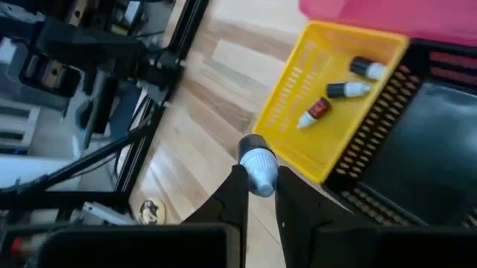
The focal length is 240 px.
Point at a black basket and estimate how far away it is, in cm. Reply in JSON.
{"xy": [403, 176], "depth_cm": 23.9}
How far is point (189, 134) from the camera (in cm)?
52.2
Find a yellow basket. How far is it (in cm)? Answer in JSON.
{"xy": [310, 146], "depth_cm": 31.1}
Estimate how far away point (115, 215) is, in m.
0.623
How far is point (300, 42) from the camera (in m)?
0.287
